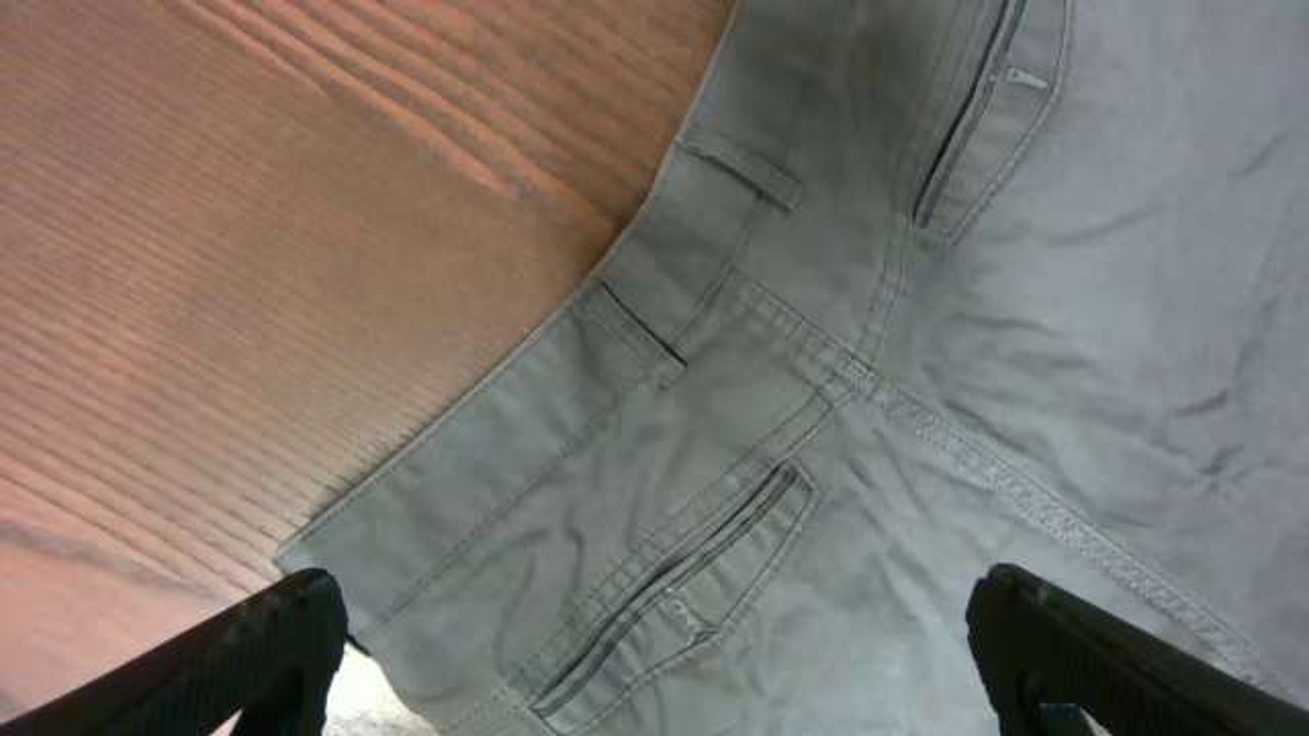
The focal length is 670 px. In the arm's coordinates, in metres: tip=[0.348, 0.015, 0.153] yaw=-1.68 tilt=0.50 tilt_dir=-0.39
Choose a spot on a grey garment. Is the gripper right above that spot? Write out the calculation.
Grey garment: at (921, 360)
Going straight down, the gripper lands at: (593, 467)
Gap right in the picture ≈ 0.135 m
Gap up in the picture ≈ 0.044 m
Picture right, in the arm's axes = (cos(yaw), sin(yaw)) = (cos(-1.68), sin(-1.68)) = (-0.109, -0.994)
Picture up, in the arm's axes = (-sin(yaw), cos(yaw)) = (0.994, -0.109)
Move = gap right × picture right + gap up × picture up = 0.135 × (-0.109, -0.994) + 0.044 × (0.994, -0.109) = (0.029, -0.139) m
Target = tip + move = (0.348, 0.015) + (0.029, -0.139) = (0.377, -0.124) m
Distance to move = √(0.029² + (-0.139)²) = 0.142 m
Lined up (within 0.02 m)? 0.142 ≥ 0.02, so no
